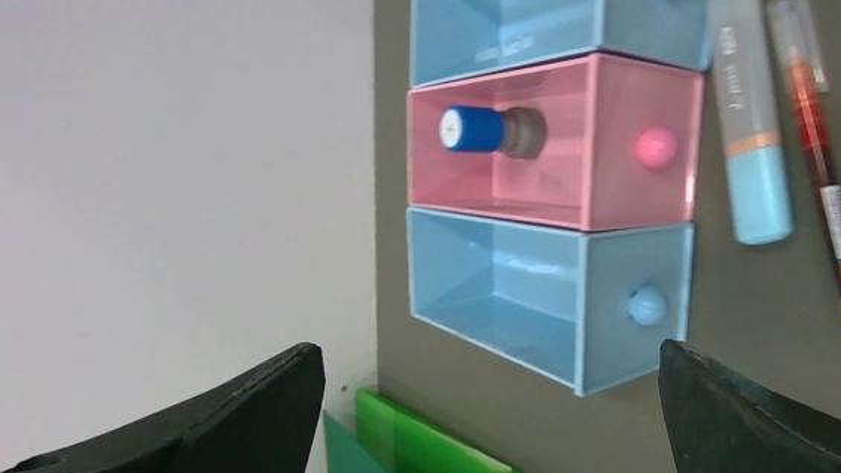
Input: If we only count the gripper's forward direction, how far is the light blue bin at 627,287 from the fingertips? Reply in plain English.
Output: 9.0 cm along the approach axis.
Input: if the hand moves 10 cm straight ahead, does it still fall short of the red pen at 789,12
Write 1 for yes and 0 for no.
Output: 1
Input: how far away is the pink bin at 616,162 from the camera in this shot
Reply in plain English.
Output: I'd say 25.6 cm.
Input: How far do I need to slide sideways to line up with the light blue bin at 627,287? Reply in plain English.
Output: Just about 6.4 cm to the right.
